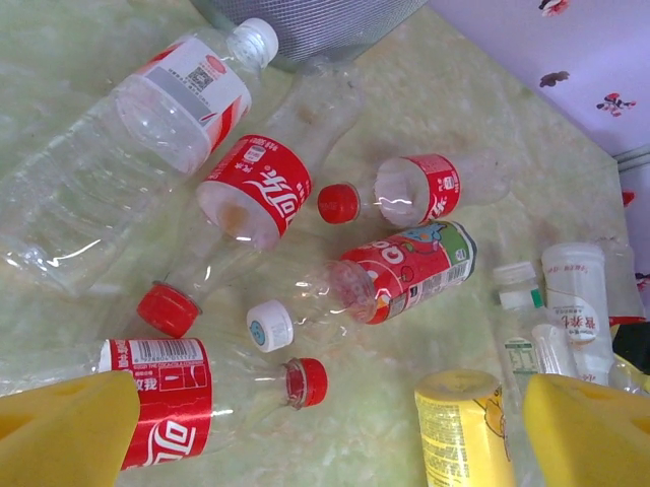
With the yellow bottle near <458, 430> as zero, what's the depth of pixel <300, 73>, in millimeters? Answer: 47
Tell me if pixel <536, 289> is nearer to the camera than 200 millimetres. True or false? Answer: False.
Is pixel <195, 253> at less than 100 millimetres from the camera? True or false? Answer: False.
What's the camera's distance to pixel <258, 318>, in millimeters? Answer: 248
